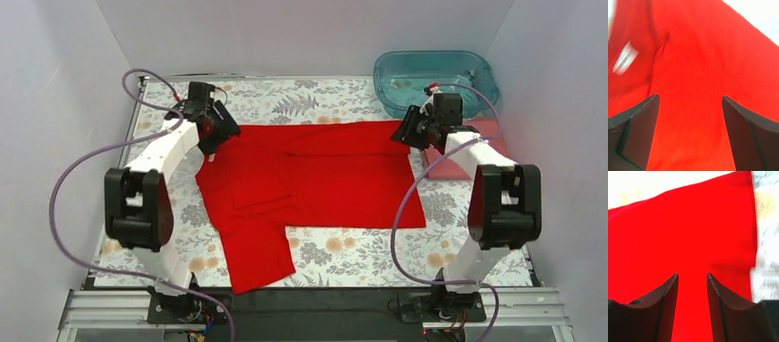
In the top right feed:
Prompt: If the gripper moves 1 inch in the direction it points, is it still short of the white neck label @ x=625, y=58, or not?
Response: Yes

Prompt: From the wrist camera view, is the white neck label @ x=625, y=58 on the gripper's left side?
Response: Yes

